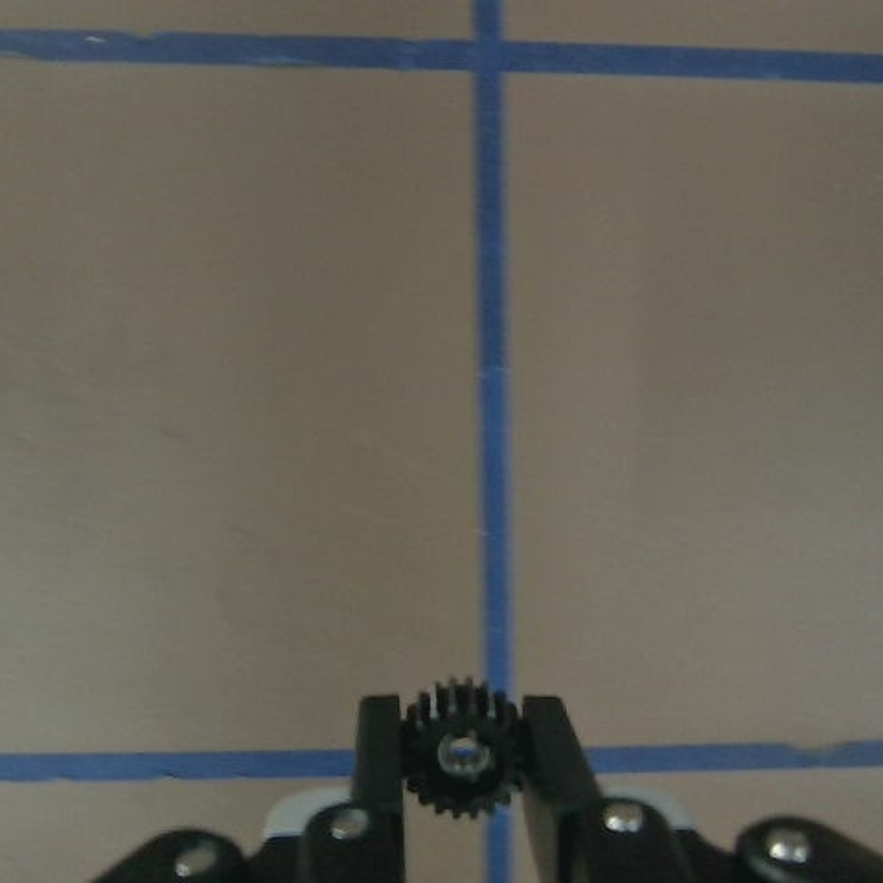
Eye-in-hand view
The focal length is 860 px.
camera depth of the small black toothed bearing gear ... 6 inches
